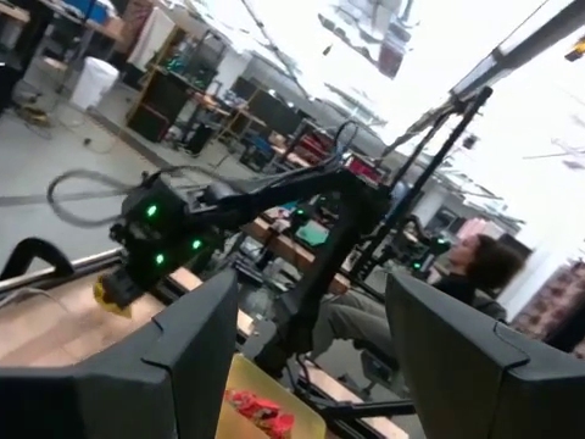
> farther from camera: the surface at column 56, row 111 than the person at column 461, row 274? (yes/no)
yes
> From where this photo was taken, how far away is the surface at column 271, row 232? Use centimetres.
182.3 centimetres.
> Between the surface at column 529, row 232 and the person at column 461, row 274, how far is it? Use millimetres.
Straight line: 3185 millimetres.
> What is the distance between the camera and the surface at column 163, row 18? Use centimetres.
About 503.3 centimetres.
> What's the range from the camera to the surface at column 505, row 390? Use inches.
Estimated at 2.3 inches.
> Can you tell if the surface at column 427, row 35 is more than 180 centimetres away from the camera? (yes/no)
yes
